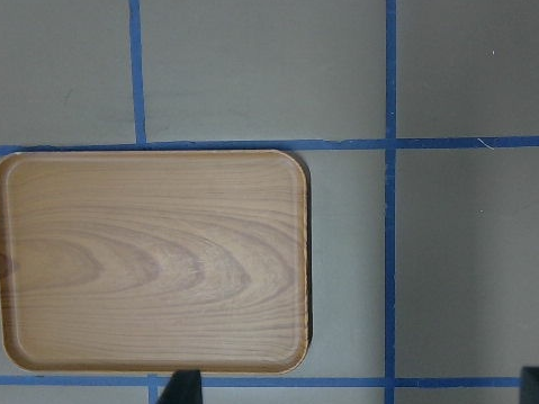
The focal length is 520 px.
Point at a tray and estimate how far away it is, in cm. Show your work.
Location: (147, 260)
Endpoints: (150, 152), (150, 370)
Size in the image = 370 − 152 = 218 px
True size ≈ 22.4 cm
Distance = focal length × true size ÷ size in the image = 520 × 22.4 ÷ 218 = 53.4 cm
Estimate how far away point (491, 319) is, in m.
0.517
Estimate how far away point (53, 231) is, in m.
0.524
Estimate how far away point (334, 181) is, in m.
0.510
